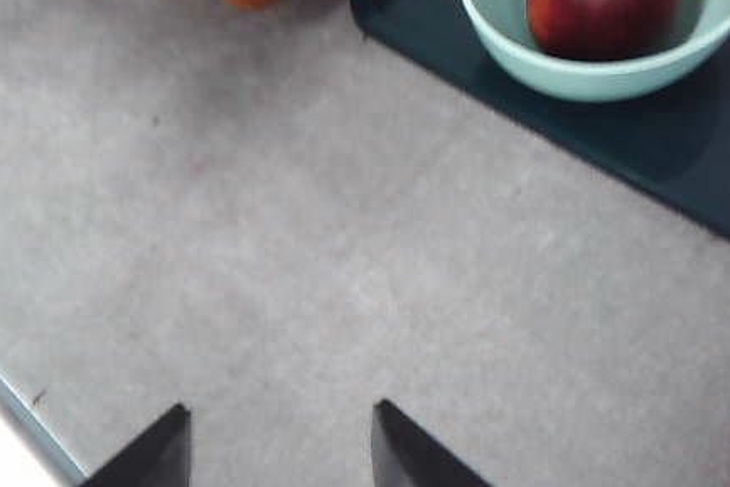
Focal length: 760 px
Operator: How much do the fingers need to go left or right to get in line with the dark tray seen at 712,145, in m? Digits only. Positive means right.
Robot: 0.184
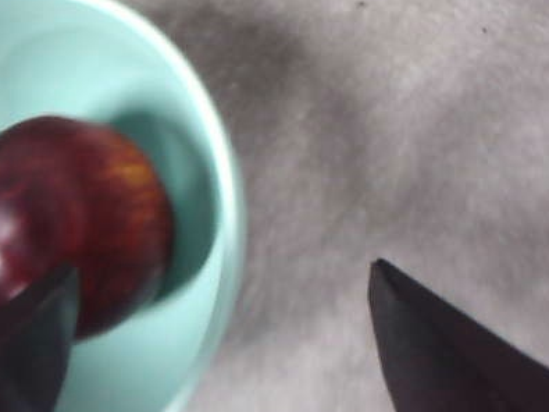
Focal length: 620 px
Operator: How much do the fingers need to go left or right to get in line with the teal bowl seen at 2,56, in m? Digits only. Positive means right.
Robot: -0.062
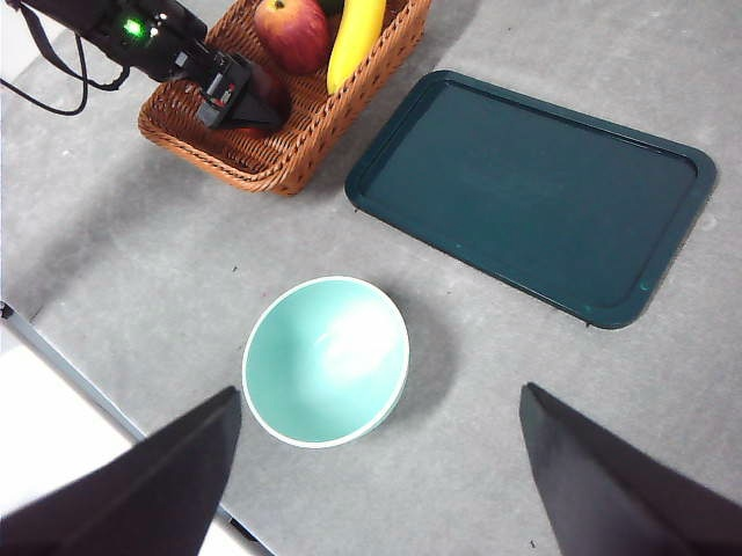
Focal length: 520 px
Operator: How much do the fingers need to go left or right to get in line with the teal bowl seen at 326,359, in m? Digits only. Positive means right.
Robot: -0.043
